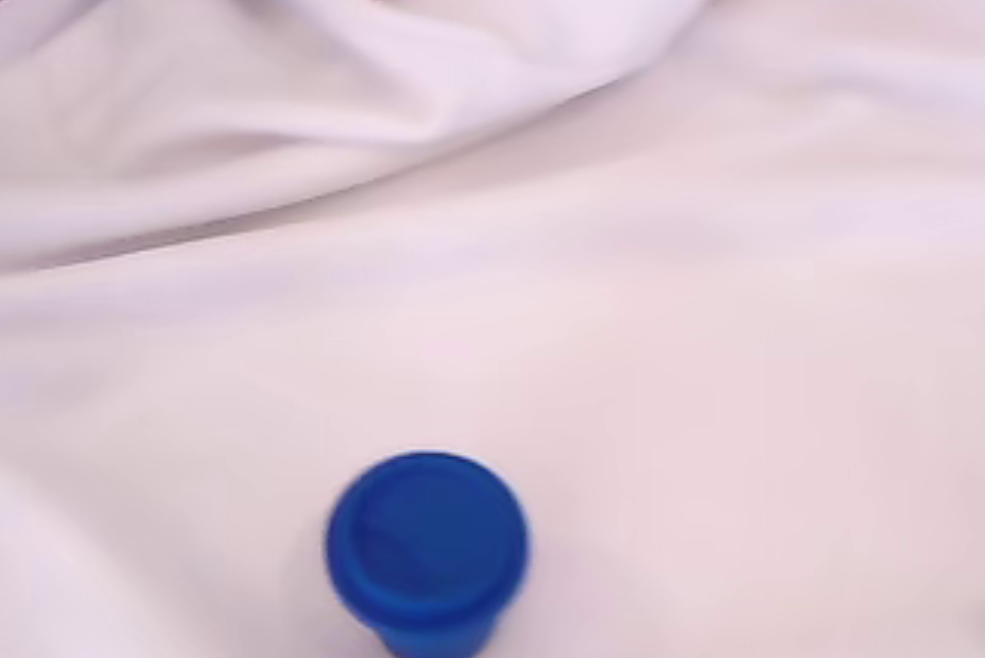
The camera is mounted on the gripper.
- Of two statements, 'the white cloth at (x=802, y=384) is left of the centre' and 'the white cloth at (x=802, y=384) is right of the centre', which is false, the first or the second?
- The first.
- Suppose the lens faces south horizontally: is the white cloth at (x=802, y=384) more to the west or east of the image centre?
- West.
